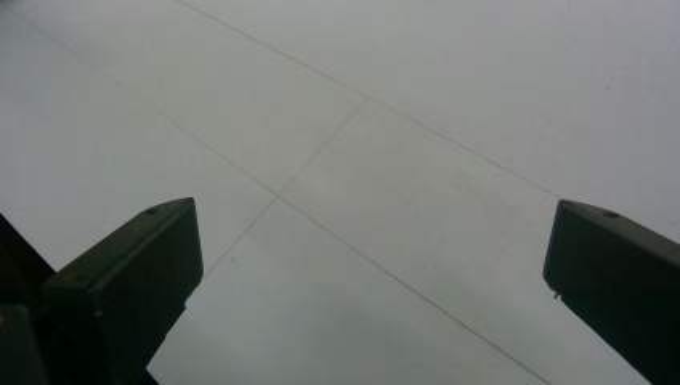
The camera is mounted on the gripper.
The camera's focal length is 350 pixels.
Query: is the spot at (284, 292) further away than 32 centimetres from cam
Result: no
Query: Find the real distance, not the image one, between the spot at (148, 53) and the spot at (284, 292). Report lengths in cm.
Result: About 22.2 centimetres.
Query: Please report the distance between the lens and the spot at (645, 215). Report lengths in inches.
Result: It's roughly 7.5 inches from the lens.
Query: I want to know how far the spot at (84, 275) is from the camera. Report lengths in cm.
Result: It's 5.7 centimetres away.
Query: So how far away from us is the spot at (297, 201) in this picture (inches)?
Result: 8.1 inches, roughly.
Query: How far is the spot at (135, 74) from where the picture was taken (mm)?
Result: About 263 millimetres from the camera.
